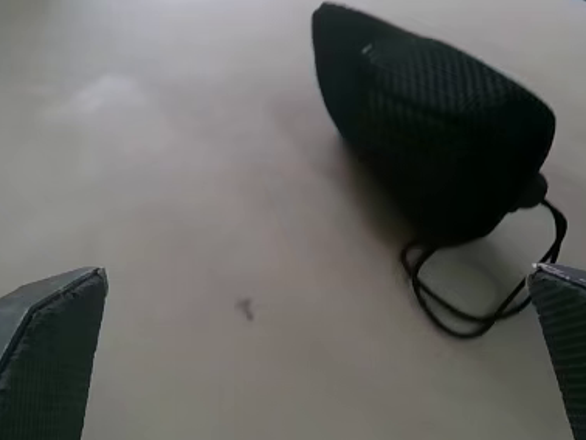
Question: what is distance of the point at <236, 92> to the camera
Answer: About 11.3 in.

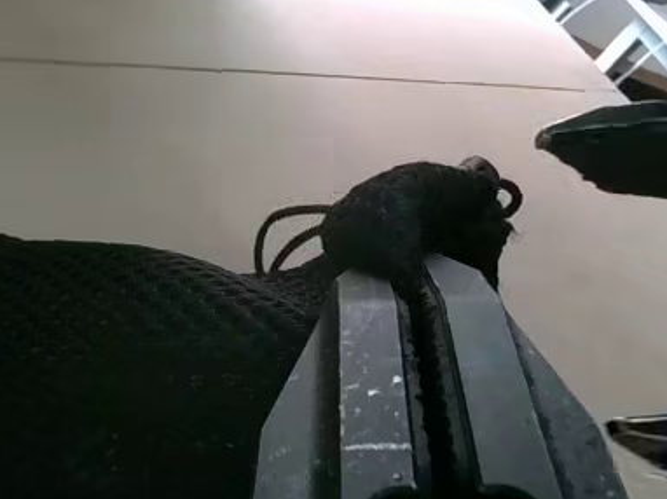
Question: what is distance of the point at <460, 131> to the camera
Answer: About 15.4 in.

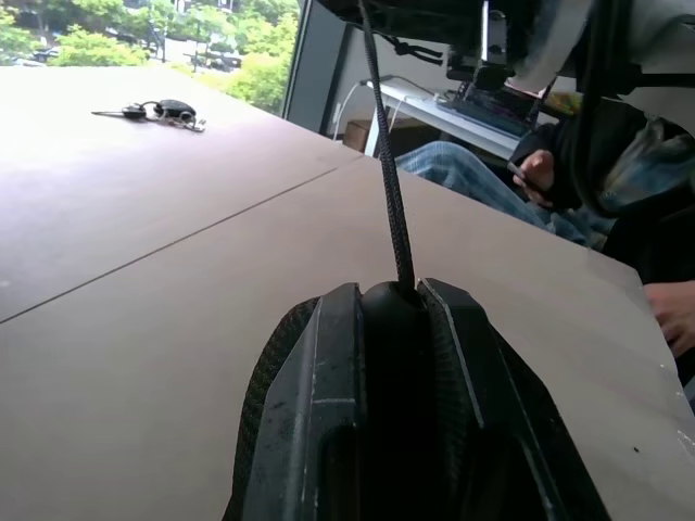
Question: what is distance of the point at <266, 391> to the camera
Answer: About 2.7 in.

